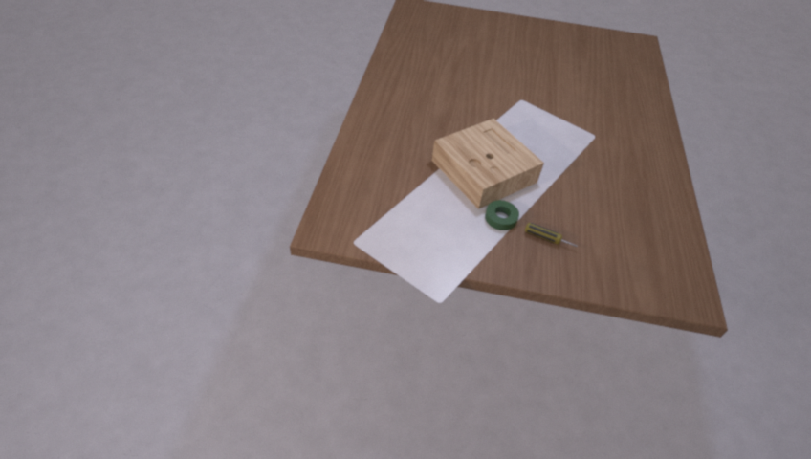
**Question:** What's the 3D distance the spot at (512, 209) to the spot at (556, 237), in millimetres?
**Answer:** 103 millimetres

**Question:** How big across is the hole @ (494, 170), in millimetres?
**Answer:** 21 millimetres

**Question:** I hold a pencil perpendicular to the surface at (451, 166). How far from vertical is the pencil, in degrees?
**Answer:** 89 degrees

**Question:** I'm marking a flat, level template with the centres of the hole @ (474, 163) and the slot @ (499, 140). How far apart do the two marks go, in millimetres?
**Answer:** 96 millimetres

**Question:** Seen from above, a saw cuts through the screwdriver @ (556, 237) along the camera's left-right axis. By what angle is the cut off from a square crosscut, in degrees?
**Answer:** 69 degrees

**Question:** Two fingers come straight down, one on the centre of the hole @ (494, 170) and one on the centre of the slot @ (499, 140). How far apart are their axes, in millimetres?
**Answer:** 96 millimetres

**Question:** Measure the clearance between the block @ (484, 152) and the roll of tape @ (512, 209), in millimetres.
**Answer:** 10 millimetres

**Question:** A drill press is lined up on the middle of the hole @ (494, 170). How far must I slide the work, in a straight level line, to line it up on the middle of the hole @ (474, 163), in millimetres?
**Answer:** 44 millimetres

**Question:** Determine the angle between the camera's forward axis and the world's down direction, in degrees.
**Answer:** 41 degrees

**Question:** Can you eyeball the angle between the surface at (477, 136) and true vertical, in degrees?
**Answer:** 90 degrees

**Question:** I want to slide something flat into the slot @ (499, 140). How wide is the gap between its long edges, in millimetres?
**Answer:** 25 millimetres

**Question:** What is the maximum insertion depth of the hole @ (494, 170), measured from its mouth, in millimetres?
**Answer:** 3 millimetres

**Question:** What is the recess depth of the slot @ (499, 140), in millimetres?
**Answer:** 5 millimetres

